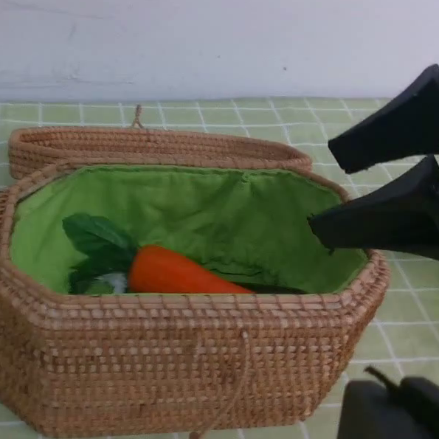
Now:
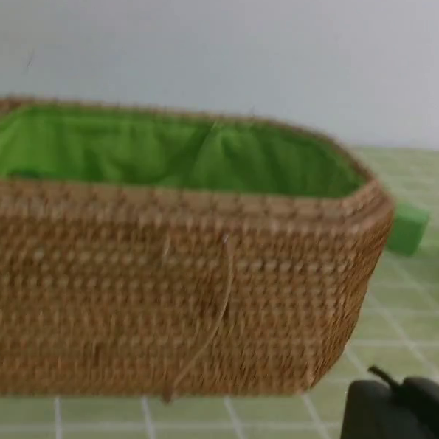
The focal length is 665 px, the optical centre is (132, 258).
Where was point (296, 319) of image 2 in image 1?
[298, 380]
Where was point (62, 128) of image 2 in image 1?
[110, 181]
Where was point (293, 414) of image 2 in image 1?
out of view
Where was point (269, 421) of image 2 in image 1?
out of view
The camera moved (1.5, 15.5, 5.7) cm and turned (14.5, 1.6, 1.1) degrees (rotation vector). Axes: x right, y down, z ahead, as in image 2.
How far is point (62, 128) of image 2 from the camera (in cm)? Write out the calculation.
Match in image 1: (110, 181)
Lens distortion: small
Without the rotation = (110, 181) rotated by (-14.5, -1.6, -1.1) degrees = (91, 351)
Parallax in y = 351 - 128 = 223 px
Pixels from centre = 351 - 258 = 93 px
Depth = (focal length × move down - pixels from centre × move ahead) / parallax = (665 × 15.5 - 93 × 5.7) / 223 = (10307.5 - 530.1) / 223 = 9777.4 / 223 = 43.8 cm
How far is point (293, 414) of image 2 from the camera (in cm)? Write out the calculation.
Match in image 1: out of view, so can't triangulate
Depth by eye ≈ 36.8 cm
